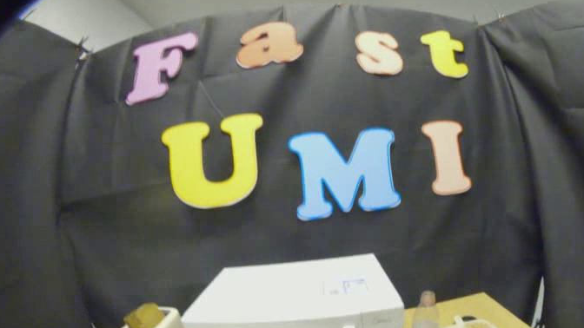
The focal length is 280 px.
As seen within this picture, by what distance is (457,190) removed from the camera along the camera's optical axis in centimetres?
92.2

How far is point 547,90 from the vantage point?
72.0cm

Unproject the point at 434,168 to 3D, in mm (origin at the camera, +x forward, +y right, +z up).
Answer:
(951, 534, -1)

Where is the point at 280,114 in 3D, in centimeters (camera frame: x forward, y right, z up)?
(99.8, -4.6, 20.4)

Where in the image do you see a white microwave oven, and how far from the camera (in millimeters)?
[303,324], 397 millimeters

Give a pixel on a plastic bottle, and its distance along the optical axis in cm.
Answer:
[425, 314], 44.1 cm

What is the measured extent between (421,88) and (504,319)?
1013mm

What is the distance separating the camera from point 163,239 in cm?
87.8

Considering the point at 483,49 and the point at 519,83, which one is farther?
the point at 483,49

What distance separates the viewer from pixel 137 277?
32.94 inches

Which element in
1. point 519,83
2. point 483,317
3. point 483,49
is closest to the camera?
point 483,317

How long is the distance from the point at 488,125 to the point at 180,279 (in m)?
1.434

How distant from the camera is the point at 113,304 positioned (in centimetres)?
78.6

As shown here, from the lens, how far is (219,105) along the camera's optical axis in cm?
98.5

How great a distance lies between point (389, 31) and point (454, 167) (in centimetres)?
75.4

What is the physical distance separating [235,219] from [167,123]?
476 mm

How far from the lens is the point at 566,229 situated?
1.896 feet

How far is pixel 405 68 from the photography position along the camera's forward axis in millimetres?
1037
